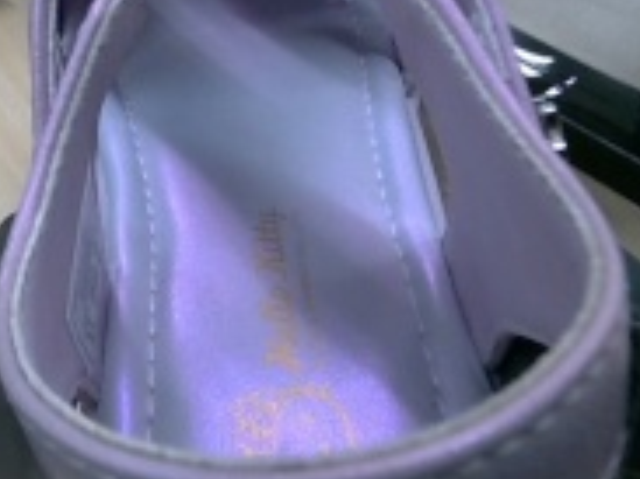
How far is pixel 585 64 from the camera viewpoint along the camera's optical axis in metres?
0.240

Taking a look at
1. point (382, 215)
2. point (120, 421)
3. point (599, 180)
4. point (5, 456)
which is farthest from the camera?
point (599, 180)

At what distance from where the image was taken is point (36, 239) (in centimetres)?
7.3

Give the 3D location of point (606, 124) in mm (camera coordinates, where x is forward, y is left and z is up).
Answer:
(222, -79, 32)

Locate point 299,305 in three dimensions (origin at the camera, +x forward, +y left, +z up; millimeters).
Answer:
(99, 3, -9)

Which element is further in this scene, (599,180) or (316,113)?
(599,180)

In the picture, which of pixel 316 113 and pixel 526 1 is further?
pixel 526 1

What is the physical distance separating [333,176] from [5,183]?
142 millimetres

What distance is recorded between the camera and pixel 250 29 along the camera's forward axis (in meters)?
0.136

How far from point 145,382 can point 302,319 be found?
0.84 inches

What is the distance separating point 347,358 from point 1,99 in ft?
0.656

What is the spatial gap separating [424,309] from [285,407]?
0.022 metres

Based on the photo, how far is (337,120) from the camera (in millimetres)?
125

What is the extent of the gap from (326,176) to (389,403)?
3.8 cm

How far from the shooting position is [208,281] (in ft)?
0.330

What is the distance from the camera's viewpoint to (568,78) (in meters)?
0.235

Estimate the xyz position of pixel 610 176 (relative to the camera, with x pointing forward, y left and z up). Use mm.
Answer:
(221, -79, 18)

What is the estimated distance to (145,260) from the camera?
0.102 meters

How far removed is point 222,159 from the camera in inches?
4.67

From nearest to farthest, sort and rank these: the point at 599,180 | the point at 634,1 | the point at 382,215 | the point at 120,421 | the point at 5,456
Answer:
the point at 5,456
the point at 120,421
the point at 382,215
the point at 599,180
the point at 634,1

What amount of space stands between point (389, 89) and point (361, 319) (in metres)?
0.049

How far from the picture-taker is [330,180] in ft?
0.380

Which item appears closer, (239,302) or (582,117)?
(239,302)
